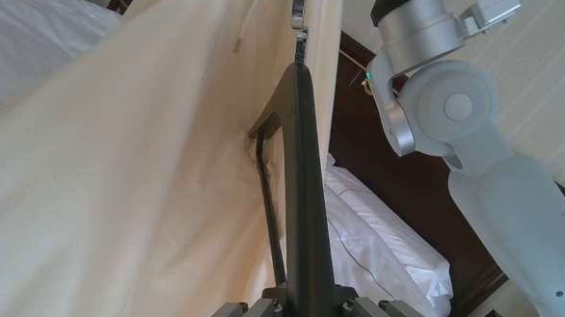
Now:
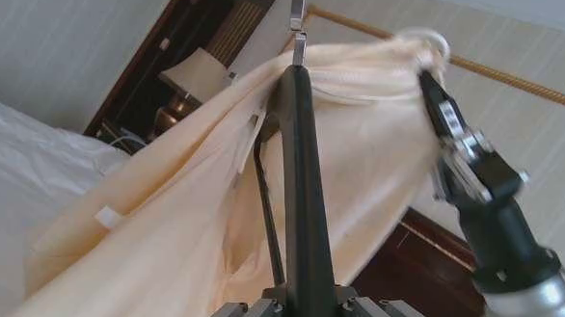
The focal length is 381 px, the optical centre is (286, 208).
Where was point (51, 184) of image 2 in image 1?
[69, 45]
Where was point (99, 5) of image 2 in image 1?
out of view
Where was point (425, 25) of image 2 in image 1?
out of view
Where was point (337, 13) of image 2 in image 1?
out of view
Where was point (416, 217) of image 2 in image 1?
hidden
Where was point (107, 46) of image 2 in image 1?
out of view
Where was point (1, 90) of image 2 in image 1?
out of view
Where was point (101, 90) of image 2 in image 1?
out of view
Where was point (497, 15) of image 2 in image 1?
out of view
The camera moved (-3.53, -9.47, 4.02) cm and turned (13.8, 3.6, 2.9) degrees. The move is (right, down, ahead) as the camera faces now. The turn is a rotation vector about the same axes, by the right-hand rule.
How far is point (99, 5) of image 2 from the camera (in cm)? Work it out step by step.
Same point in image 1: out of view, so can't triangulate
Depth ~ 309.2 cm
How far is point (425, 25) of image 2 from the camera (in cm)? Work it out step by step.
Same point in image 1: out of view, so can't triangulate
Depth ~ 212.2 cm
